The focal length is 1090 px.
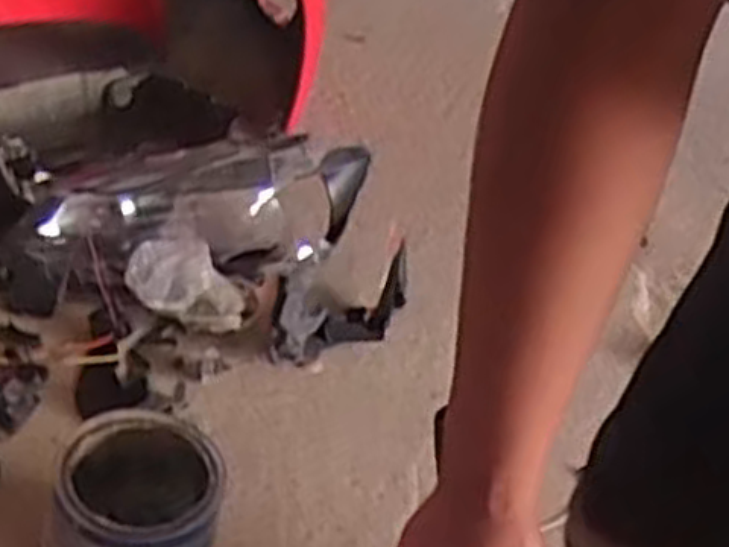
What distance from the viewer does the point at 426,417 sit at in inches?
53.17

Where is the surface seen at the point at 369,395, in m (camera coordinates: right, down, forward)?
(0.005, 0.152, 1.369)

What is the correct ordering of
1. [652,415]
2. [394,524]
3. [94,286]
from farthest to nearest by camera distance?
[94,286], [394,524], [652,415]

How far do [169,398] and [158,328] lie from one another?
102mm

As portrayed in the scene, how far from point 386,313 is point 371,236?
18.4cm

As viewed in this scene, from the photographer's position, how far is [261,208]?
4.884ft

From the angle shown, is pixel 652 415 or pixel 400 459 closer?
pixel 652 415

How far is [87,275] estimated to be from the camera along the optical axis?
4.531 ft

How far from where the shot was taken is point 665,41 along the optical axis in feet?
1.405

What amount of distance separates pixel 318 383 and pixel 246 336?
0.106 m

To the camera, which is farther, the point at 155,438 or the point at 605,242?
the point at 155,438

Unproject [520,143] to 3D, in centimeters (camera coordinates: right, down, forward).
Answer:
(6.2, -5.3, 45.2)

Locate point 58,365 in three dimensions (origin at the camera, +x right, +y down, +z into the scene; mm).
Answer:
(-357, 108, 1250)

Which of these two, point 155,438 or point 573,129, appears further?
point 155,438

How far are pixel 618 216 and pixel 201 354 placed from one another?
3.027 ft

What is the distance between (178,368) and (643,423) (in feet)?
2.495

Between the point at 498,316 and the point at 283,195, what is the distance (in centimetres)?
104.2

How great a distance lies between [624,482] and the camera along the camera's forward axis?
2.198ft

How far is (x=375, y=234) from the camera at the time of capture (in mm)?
1603

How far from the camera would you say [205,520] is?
0.978m

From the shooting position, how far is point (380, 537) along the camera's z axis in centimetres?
119.7

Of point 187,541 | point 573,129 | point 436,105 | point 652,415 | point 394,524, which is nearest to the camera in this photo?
point 573,129

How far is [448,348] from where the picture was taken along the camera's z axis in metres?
1.456
